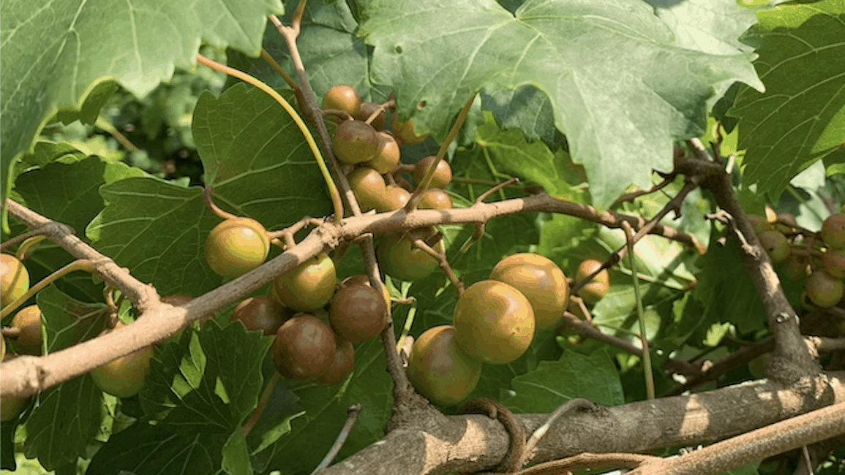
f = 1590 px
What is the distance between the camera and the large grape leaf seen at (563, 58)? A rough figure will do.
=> 407 millimetres
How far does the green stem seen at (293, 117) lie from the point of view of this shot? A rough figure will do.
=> 438 millimetres
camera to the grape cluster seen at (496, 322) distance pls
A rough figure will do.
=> 426 millimetres
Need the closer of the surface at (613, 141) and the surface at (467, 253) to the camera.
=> the surface at (613, 141)
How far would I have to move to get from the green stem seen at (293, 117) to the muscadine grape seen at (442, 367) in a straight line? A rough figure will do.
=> 80 millimetres
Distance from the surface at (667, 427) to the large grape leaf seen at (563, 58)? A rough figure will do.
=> 111 millimetres
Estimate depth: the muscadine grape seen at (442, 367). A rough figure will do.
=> 436 millimetres
